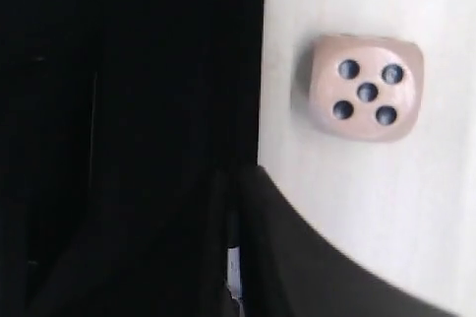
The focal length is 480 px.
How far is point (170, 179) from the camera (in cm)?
34.0
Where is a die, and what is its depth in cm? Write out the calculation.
Location: (367, 78)
Opposite edges: (311, 83), (421, 94)
Size in pixels = √((421 − 311)² + (94 − 83)²) = 111 px
True size ≈ 2.9 cm
Distance from the camera = focal length × true size / size in pixels = 480 × 2.9 / 111 = 12.5 cm
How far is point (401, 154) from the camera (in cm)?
16.2
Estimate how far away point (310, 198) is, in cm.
16.9
